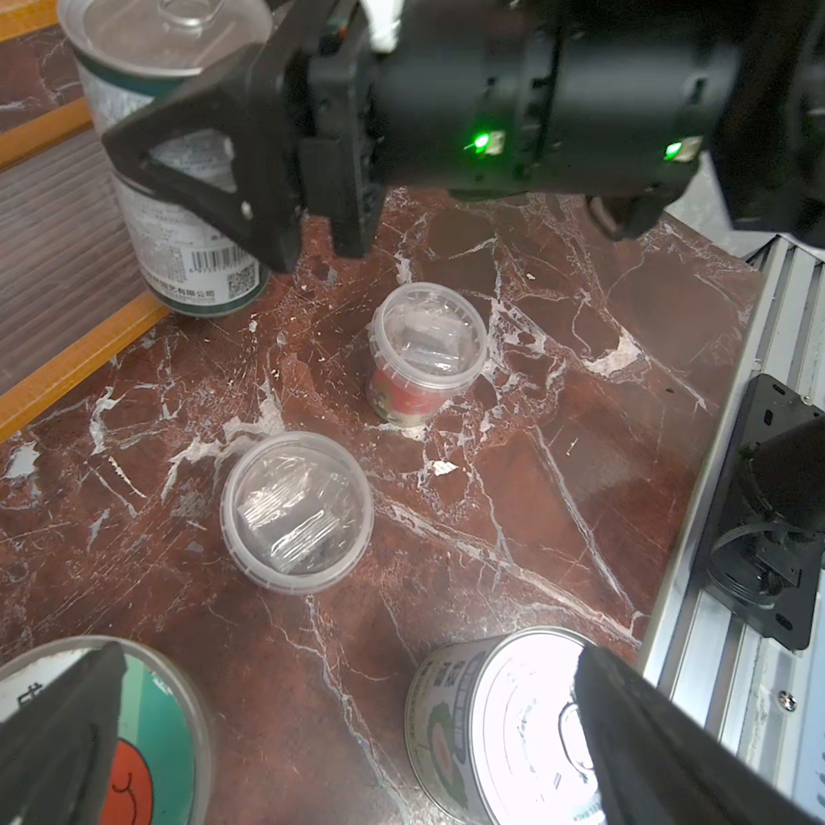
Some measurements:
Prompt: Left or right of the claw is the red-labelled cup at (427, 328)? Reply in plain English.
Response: To bring the tool in line with the red-labelled cup at (427, 328), nudge it right.

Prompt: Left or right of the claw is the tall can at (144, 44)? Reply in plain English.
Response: To bring the tool in line with the tall can at (144, 44), nudge it left.

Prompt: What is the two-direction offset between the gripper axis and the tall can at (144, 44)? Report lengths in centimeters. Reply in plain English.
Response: In the tool frame, pointing the fingers straight at the tall can at (144, 44) calls for a shift of 7.3 cm left and 12.3 cm up.

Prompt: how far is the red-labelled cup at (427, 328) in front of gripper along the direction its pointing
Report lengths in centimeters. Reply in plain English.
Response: Ignoring sideways offset, the red-labelled cup at (427, 328) is ahead of the fingertips along the gripper's pointing direction by 20.3 cm.

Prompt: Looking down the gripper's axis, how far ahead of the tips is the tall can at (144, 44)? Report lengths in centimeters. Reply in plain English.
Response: Moving straight along its axis, the tool tip reaches the level of the tall can at (144, 44) after 14.3 cm.

